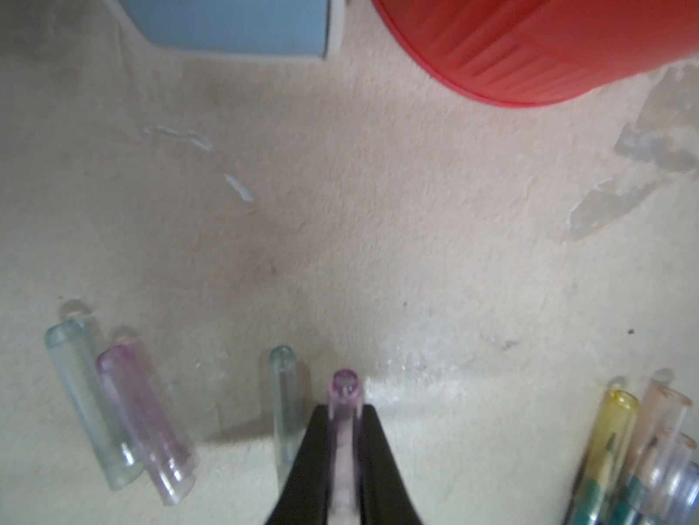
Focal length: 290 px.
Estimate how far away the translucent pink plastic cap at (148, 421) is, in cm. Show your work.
Real size ≈ 5.1 cm
Edges: (110, 348), (186, 494)
Apparent size = √((186 − 110)² + (494 − 348)²) = 165 px
Distance = focal length × real size ÷ apparent size = 290 × 5.1 ÷ 165 = 9.0 cm
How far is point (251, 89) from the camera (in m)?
0.078
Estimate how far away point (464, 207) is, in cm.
9.2
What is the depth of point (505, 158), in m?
0.091
